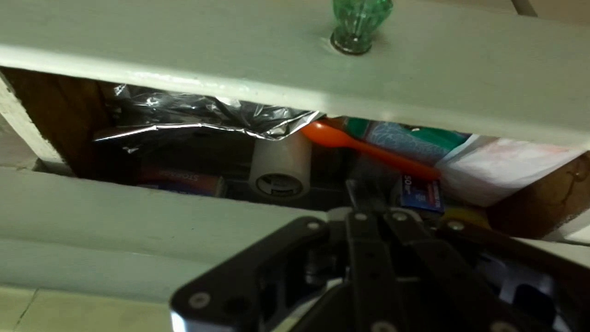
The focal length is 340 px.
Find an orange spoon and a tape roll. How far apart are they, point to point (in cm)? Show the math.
Orange spoon: at (330, 137), depth ≈ 29.6 cm
Tape roll: at (281, 157), depth ≈ 29.1 cm
Difference across the image ≈ 4.6 cm
Depth difference = 29.6 - 29.1 = 0.5 cm
Straight-line distance = √(difference across the image² + depth difference²) = √(4.6² + 0.5²) = 4.6 cm
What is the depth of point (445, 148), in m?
0.295
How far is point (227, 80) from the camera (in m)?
0.164
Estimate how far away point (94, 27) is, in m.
0.171
